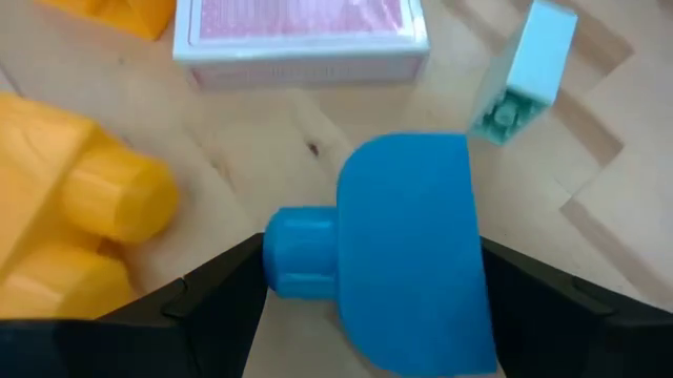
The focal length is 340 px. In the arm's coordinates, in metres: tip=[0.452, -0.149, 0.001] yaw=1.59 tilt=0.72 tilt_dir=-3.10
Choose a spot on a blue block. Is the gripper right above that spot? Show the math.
Blue block: at (411, 252)
Spot straight below the gripper: (370, 251)
Gap right in the picture: about 0.009 m
Gap up in the picture: about -0.005 m
Picture right, in the arm's axes = (cos(yaw), sin(yaw)) = (cos(1.59), sin(1.59)) = (-0.019, 1.000)
Picture up, in the arm's axes = (-sin(yaw), cos(yaw)) = (-1.000, -0.019)
Move = gap right * picture right + gap up * picture up = 0.009 * (-0.019, 1.000) + (-0.005) * (-1.000, -0.019) = (0.005, 0.009) m
Goal = tip + move = (0.452, -0.149) + (0.005, 0.009) = (0.457, -0.140) m
Length of the move = sqrt(0.005^2 + 0.009^2) = 0.010 m
Lined up (within 0.02 m)? 0.010 < 0.02, so yes
